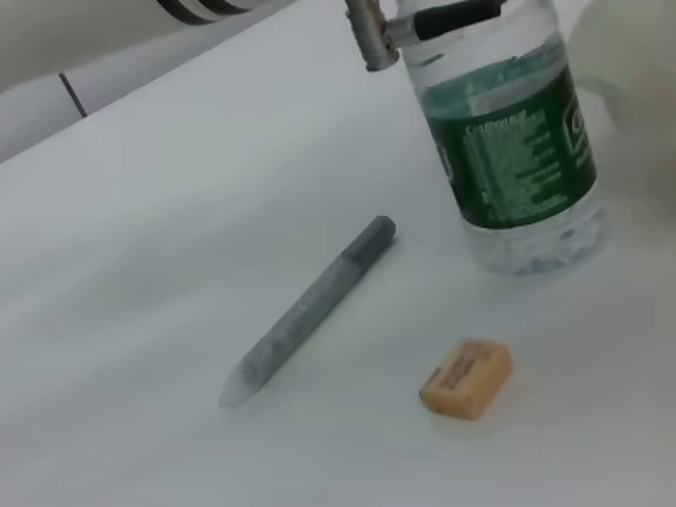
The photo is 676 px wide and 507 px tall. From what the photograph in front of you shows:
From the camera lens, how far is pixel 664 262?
1.397 feet

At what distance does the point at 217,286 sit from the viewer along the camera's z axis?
54.4cm

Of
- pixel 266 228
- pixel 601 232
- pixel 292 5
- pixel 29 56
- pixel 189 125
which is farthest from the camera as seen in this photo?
pixel 292 5

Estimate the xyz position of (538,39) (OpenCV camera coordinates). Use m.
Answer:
(0.075, -0.080, 0.401)

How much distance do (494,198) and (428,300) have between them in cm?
6.2

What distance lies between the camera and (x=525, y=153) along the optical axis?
0.413m

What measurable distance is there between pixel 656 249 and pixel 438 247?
10.4cm

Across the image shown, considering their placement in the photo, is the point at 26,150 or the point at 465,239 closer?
the point at 465,239

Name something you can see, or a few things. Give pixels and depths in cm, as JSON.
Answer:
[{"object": "bottle", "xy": [501, 136], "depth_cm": 40.9}, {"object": "grey pen-shaped glue stick", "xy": [307, 317], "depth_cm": 47.1}, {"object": "pale plate", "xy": [675, 4], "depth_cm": 52.2}]

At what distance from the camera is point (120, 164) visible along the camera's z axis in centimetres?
74.2

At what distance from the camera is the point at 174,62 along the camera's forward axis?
89.3cm

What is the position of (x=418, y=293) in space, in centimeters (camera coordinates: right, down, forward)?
(3.6, 1.8, 47.0)

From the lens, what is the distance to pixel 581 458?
1.160ft

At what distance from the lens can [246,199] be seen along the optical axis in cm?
61.8

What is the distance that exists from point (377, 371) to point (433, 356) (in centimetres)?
2.5

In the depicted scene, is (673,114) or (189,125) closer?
(673,114)

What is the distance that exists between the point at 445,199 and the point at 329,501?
7.94 inches

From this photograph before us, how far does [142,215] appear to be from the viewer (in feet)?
2.149
